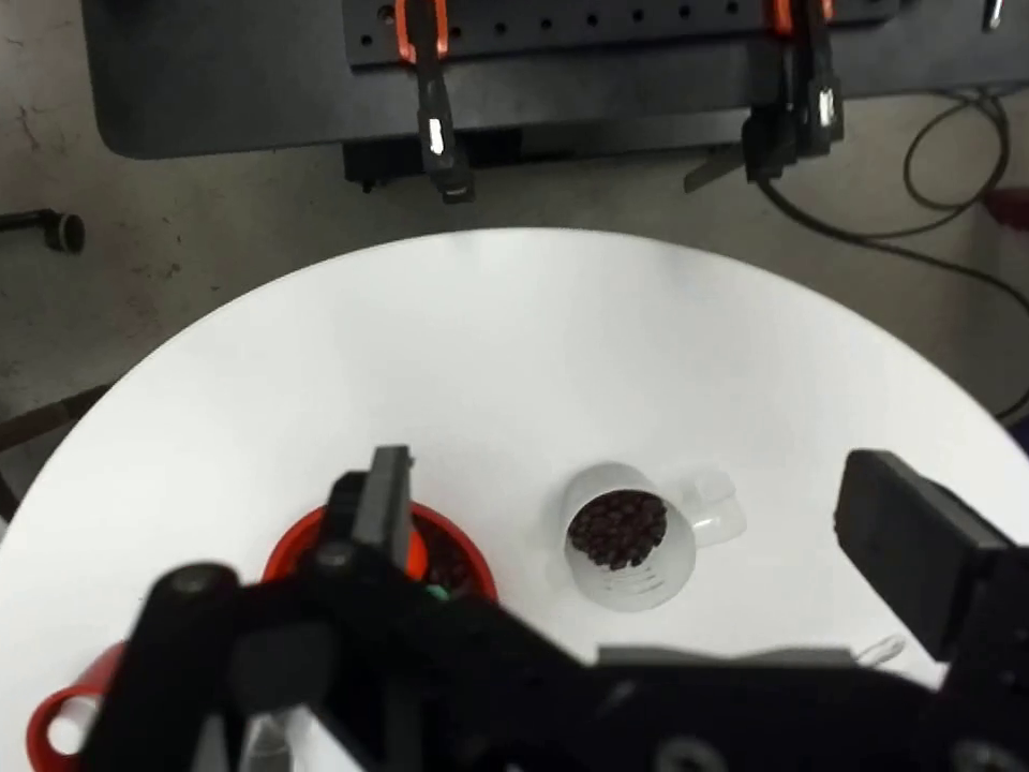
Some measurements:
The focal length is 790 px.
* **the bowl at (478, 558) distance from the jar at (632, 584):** 12.4 centimeters.
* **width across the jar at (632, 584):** 11.9 centimeters.
